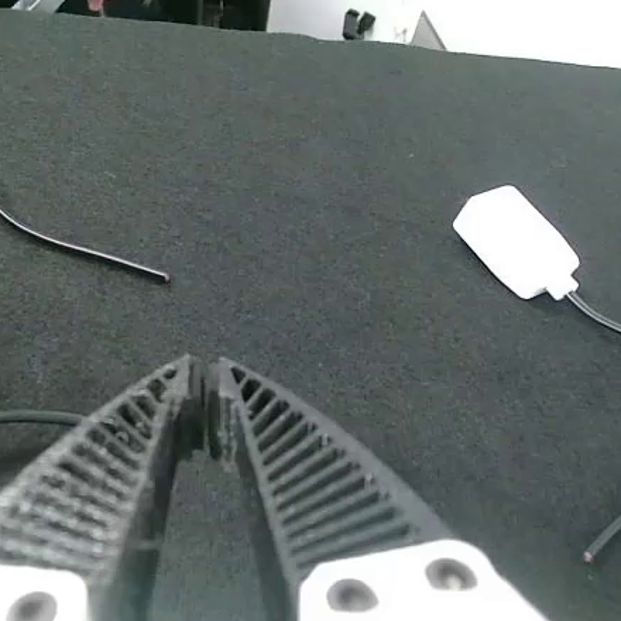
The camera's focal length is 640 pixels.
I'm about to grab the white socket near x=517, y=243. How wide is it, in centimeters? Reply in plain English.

A gripper closing on the white socket near x=517, y=243 needs an opening of about 3.4 cm.

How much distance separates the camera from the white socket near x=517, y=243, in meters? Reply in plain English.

The white socket near x=517, y=243 has a depth from the camera of 0.272 m.

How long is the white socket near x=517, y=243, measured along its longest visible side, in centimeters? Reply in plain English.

The physical length of the white socket near x=517, y=243 comes to roughly 5.6 cm.

